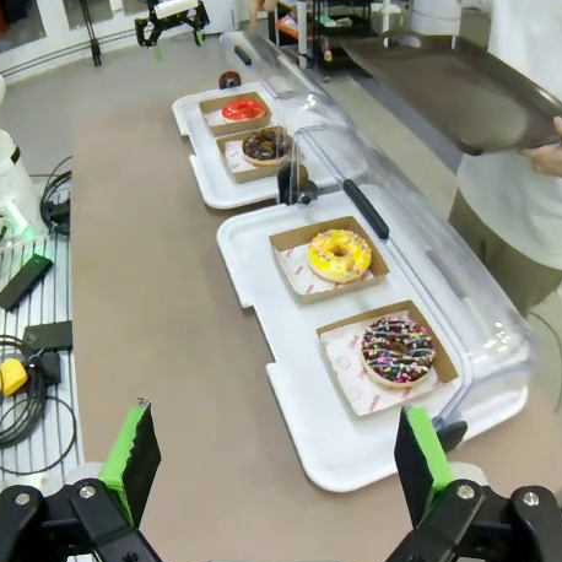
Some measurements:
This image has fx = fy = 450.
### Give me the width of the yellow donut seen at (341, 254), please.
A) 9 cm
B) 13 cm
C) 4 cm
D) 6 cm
A)

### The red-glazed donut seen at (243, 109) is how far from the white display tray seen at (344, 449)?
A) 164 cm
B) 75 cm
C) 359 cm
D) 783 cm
B)

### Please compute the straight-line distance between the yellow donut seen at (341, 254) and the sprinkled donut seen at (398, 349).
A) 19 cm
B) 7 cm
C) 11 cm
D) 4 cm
A)

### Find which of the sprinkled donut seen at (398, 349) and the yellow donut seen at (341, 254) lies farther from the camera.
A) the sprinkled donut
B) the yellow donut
B)

